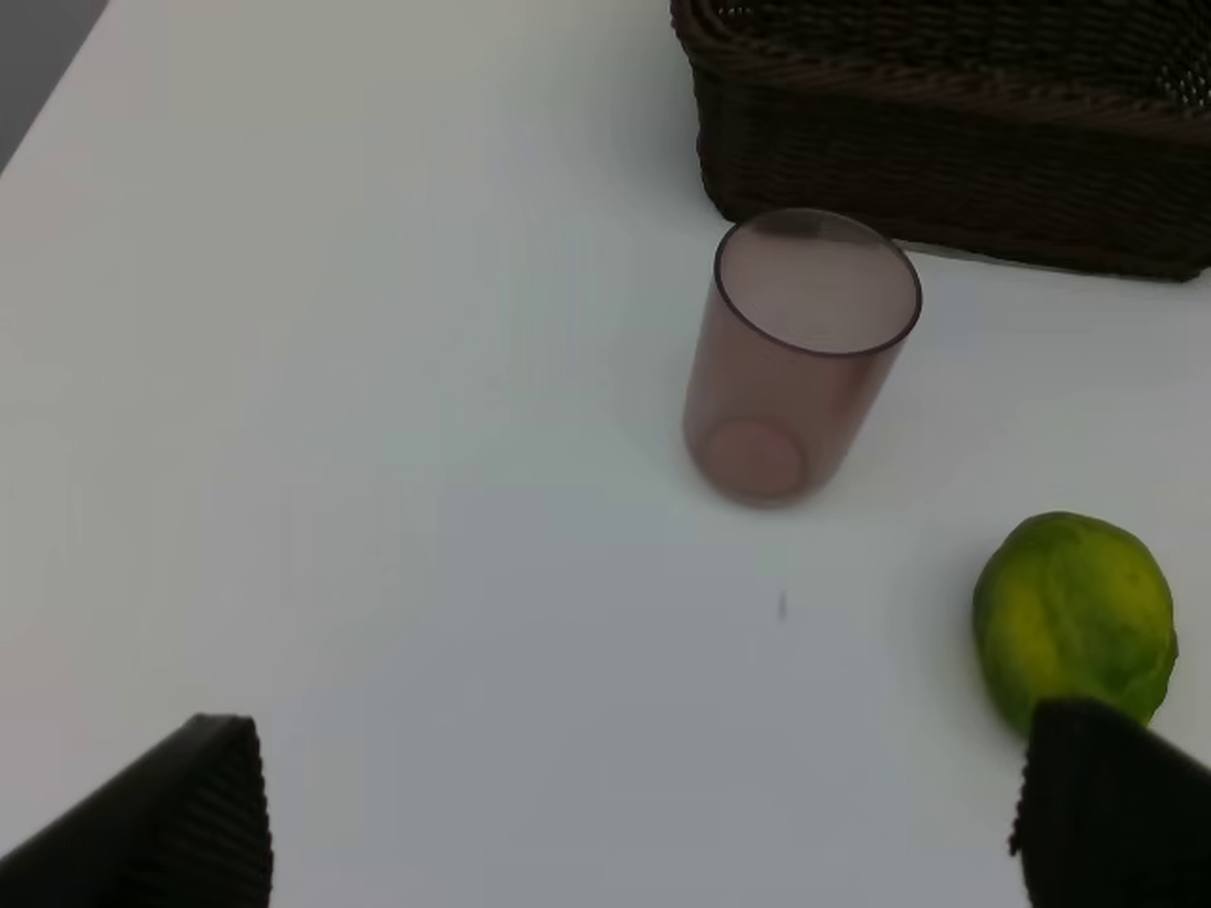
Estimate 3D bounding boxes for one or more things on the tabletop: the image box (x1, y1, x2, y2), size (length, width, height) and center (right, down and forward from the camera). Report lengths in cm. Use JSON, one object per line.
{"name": "brown translucent cup", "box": [683, 208, 921, 505], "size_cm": [6.5, 6.2, 9.7], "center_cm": [6.3, -2.7, 40.9]}

